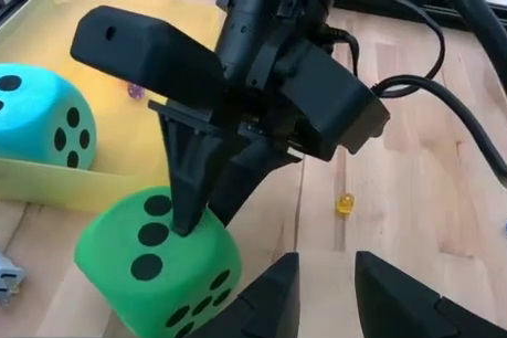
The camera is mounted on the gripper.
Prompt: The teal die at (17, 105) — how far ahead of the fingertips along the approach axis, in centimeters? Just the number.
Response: 16.3

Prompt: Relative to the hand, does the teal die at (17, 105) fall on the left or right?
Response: left

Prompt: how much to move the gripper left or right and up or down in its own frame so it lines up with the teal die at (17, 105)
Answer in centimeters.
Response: left: 21.0, then up: 3.4

